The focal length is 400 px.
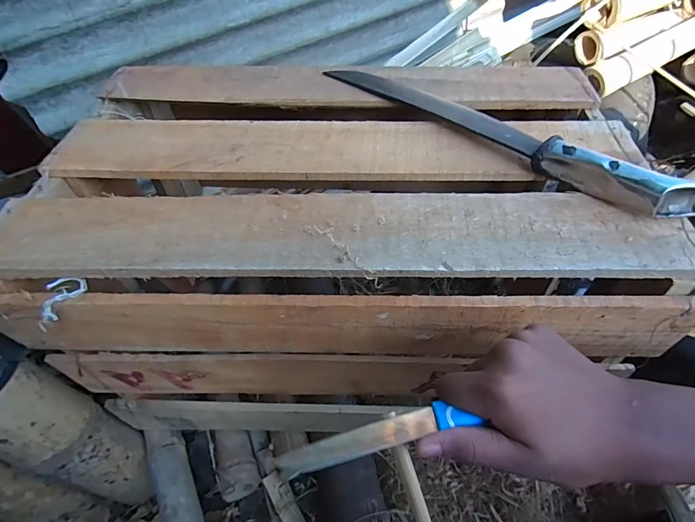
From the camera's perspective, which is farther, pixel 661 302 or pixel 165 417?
pixel 165 417

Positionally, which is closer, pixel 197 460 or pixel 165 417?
pixel 165 417

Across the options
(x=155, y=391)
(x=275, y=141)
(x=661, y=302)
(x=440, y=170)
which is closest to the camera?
(x=661, y=302)

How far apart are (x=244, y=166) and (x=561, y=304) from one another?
12.22 inches

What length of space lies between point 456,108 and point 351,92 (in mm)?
127

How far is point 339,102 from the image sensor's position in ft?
1.501

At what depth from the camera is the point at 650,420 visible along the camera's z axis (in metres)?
0.207

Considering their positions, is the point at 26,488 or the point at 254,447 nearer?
the point at 26,488

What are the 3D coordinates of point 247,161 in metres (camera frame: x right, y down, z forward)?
(-0.097, -0.098, 0.400)

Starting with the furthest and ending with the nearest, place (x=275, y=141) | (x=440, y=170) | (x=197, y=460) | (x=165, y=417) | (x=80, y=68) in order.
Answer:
(x=80, y=68), (x=197, y=460), (x=165, y=417), (x=275, y=141), (x=440, y=170)

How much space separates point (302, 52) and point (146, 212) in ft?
2.351

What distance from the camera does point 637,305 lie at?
282 mm

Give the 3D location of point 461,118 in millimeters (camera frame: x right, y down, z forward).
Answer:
(115, -143, 391)

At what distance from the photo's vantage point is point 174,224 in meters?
0.343

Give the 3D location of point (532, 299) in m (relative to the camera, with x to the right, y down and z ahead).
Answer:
(0.143, 0.030, 0.294)

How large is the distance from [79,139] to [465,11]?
2.425 feet

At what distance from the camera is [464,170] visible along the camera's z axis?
1.207 ft

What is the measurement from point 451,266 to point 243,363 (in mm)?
247

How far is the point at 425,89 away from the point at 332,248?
10.03 inches

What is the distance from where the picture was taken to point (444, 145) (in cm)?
39.4

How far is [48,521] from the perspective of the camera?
0.540 m

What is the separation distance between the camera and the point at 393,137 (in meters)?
0.407

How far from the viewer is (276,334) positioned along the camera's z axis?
34.9cm
